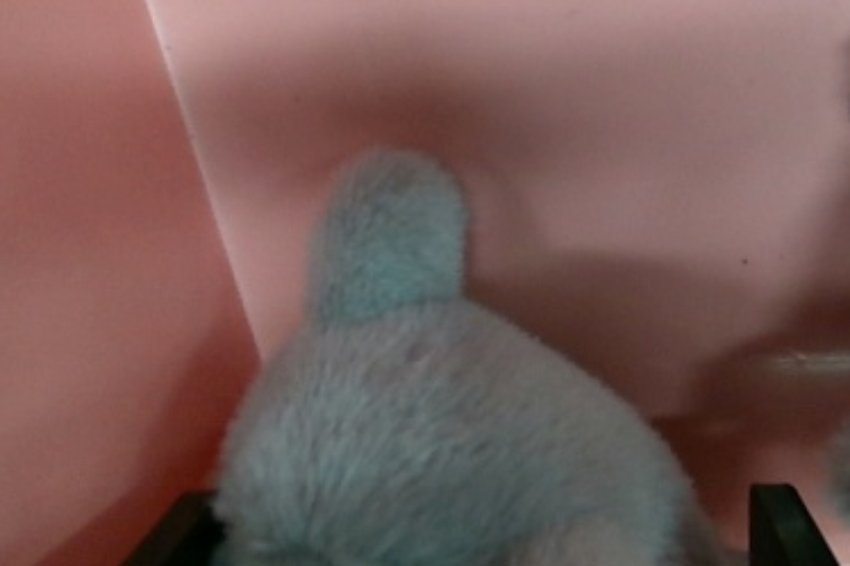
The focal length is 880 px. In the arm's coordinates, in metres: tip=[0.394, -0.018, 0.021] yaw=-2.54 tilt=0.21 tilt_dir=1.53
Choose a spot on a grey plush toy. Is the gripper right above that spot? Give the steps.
Grey plush toy: at (469, 542)
Spot straight below the gripper: (490, 503)
Offset right in the image ≈ 0.004 m
Offset up in the image ≈ 0.019 m, ignoring height (the point only appears below the landing spot because of the viewpoint)
Image right, in the arm's axes = (cos(yaw), sin(yaw)) = (cos(-2.54), sin(-2.54)) = (-0.824, -0.566)
Image up, in the arm's axes = (-sin(yaw), cos(yaw)) = (0.566, -0.824)
Move = offset right × image right + offset up × image up = 0.004 × (-0.824, -0.566) + 0.019 × (0.566, -0.824) = (0.007, -0.018) m
Target = tip + move = (0.394, -0.018) + (0.007, -0.018) = (0.401, -0.036) m
Length of the move = √(0.007² + (-0.018)²) = 0.019 m
Lined up (within 0.02 m)? 0.019 < 0.02, so yes
